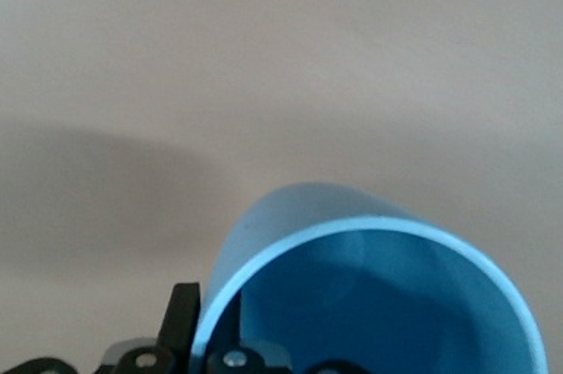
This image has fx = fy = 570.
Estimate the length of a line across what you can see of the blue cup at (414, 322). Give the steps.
Real span ≈ 7.4 cm
Opposite edges: (200, 319), (535, 325)
Span in the image = sqrt((535 - 200)^2 + (325 - 319)^2) = 335 px
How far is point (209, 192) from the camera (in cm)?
29.5
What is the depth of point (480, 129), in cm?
31.1
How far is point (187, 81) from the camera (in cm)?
28.8
